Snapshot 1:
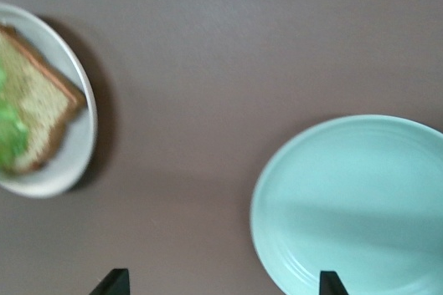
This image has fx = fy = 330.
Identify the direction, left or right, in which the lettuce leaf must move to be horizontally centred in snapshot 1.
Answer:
right
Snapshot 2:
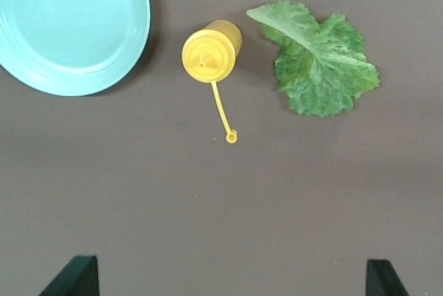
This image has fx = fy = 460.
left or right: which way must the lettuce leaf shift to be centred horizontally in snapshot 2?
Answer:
left
